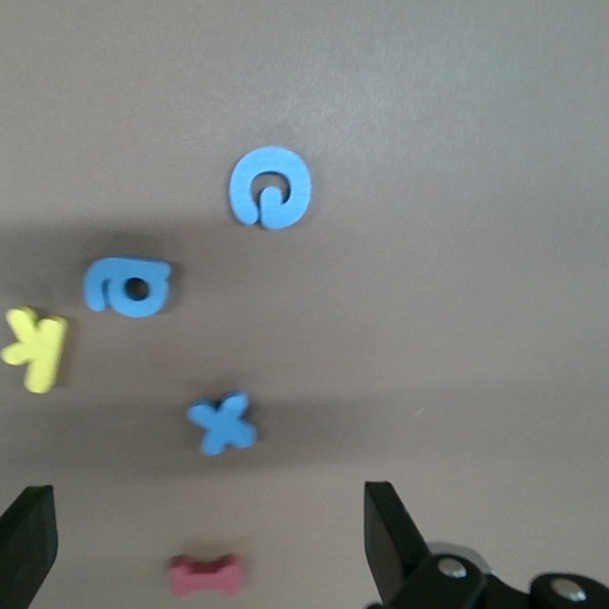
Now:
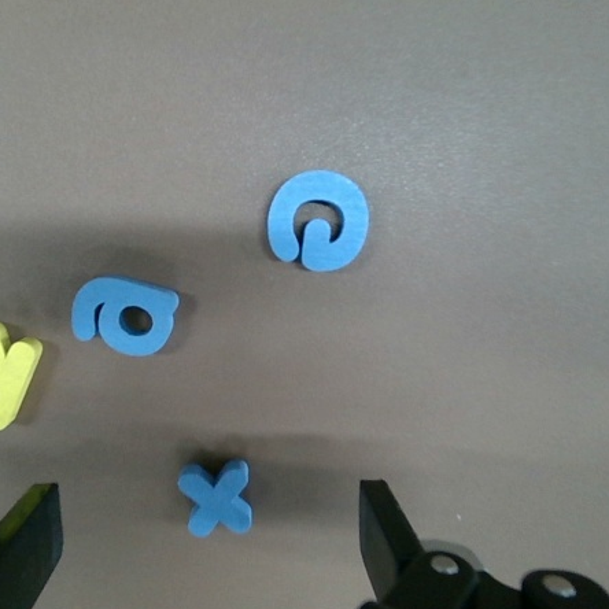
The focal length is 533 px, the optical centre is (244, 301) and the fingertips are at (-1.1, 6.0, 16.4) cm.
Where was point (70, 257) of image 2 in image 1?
[76, 245]
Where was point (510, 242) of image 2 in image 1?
[428, 183]
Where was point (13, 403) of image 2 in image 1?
[48, 370]
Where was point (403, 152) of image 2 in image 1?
[332, 122]
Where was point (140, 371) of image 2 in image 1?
[146, 329]
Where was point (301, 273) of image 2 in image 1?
[263, 232]
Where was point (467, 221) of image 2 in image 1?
[391, 171]
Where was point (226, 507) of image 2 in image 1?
[231, 429]
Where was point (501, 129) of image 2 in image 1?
[409, 92]
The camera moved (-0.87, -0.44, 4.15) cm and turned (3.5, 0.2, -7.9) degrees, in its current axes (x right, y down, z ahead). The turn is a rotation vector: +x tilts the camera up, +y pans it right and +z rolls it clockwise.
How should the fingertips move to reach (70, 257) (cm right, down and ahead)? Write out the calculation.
In image 1: (76, 245)
Lens distortion: small
With the camera's turn undone = (76, 245) rotated by (-3.5, -0.2, 7.9) degrees = (82, 255)
Disparity in x = 82 - 70 = 12 px
Pixels from centre = 82 - 244 = -162 px
Depth = (focal length × move right - pixels from centre × move ahead) / disparity = (533 × (-0.87) - (-162) × 4.15) / 12 = (-463.71 - (-672.3)) / 12 = 208.59 / 12 = 17.4 cm
Right of the camera = (x - centre x) × depth / focal length = (70 - 244) × 17.4 / 533 = -5.7 cm
Down from the camera = (y - centre y) × depth / focal length = (257 - 301) × 17.4 / 533 = -1.4 cm
Offset = (right, down, depth) - fingertips = (-5.7, -1.4, 17.4) - (-1.1, 6.0, 16.4) = (-4.6, -7.4, 1.0) cm
If I closed now, would that point be between the fingertips? no
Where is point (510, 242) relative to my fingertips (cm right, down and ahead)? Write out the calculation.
In image 1: (428, 183)
Lens distortion: small
With the camera's turn undone = (428, 183) rotated by (-3.5, -0.2, 7.9) degrees = (436, 243)
Disparity in x = 436 - 510 = -74 px
Pixels from centre = 436 - 244 = 192 px
Depth = (focal length × move right - pixels from centre × move ahead) / disparity = (533 × (-0.87) - 192 × 4.15) / (-74) = (-463.71 - 796.8) / (-74) = -1260.51 / (-74) = 17.0 cm
Right of the camera = (x - centre x) × depth / focal length = (510 - 244) × 17.0 / 533 = 8.5 cm
Down from the camera = (y - centre y) × depth / focal length = (242 - 301) × 17.0 / 533 = -1.9 cm
Offset = (right, down, depth) - fingertips = (8.5, -1.9, 17.0) - (-1.1, 6.0, 16.4) = (9.6, -7.9, 0.6) cm
If I closed now, would that point be between the fingertips? no
